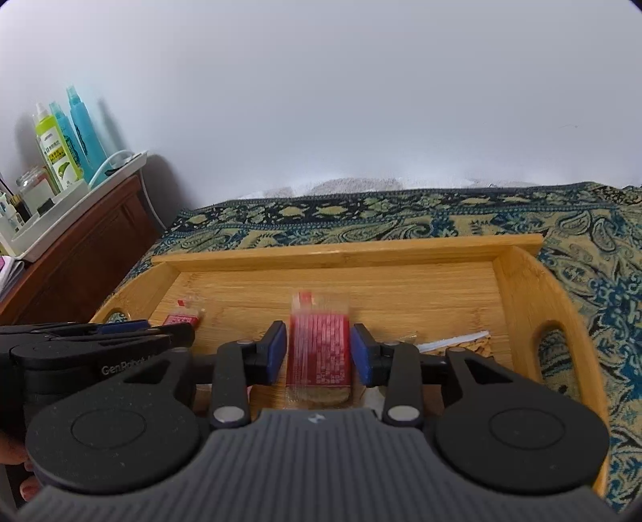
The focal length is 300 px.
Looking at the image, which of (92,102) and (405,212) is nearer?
(405,212)

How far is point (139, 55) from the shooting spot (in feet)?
1.140

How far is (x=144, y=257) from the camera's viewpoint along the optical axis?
1.344 feet

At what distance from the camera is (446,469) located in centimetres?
3.9

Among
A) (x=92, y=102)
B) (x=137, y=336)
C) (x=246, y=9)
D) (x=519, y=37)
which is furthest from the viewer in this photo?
(x=92, y=102)

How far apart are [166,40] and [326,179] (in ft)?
1.137

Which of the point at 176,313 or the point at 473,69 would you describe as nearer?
the point at 176,313

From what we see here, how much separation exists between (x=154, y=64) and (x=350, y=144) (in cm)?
35.1

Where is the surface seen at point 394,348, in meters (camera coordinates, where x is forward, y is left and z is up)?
(0.094, -0.025, -0.031)

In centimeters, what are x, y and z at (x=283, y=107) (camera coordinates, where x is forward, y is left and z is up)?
(37.7, 4.8, 20.7)

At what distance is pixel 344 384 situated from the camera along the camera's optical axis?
0.152m

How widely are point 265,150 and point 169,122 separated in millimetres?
186

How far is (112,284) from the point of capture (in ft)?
1.262

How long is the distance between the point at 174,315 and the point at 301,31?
356 millimetres

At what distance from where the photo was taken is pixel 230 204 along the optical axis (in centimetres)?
45.2

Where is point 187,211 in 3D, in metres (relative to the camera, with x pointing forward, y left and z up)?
(0.482, 0.228, 0.078)

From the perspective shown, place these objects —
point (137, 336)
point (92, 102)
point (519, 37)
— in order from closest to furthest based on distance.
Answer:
point (137, 336)
point (519, 37)
point (92, 102)

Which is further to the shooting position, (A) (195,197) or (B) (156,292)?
(A) (195,197)

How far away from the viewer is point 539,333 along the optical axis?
5.21 inches

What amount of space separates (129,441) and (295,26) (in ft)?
1.360

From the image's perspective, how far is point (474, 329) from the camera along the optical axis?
0.536ft

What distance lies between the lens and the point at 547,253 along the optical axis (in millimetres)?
201

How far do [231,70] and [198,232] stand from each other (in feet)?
0.780
